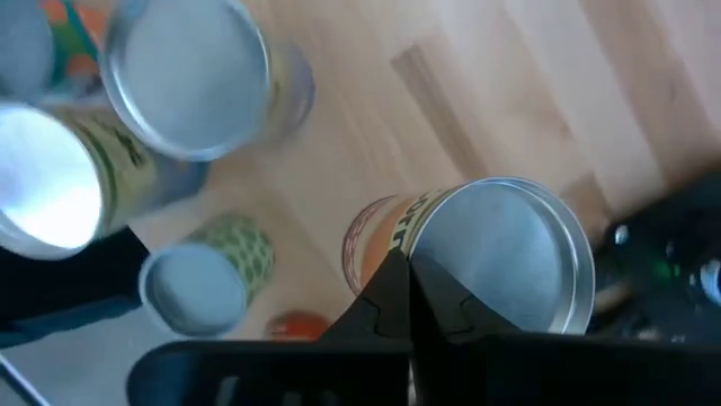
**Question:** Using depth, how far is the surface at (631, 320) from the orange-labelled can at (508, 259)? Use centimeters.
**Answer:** about 25 centimeters

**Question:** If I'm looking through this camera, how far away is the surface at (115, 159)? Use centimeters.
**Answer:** about 16 centimeters

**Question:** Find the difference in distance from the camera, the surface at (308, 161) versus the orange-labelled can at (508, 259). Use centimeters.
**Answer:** about 12 centimeters

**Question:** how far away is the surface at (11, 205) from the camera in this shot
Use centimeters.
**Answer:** about 16 centimeters

